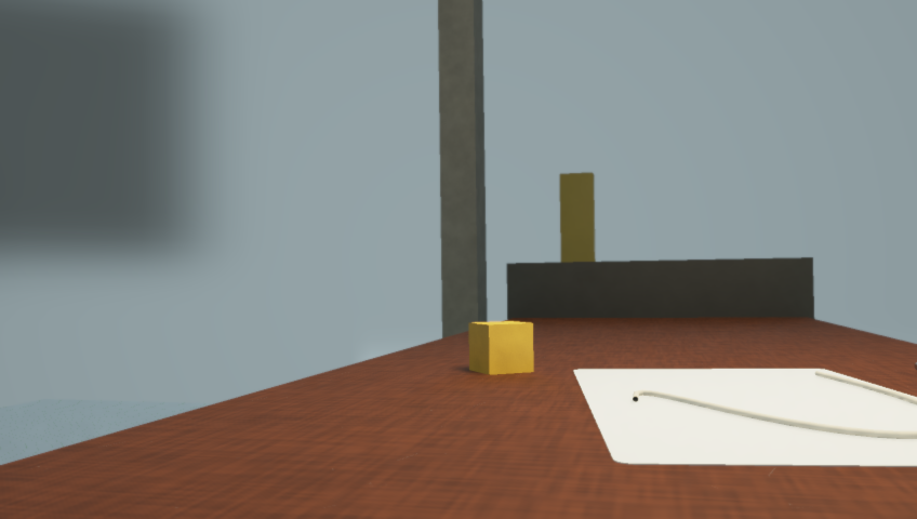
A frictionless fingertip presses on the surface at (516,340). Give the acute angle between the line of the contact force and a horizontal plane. 0 deg
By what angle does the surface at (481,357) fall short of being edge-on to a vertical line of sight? 0 deg
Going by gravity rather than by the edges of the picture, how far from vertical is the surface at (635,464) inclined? 88 deg
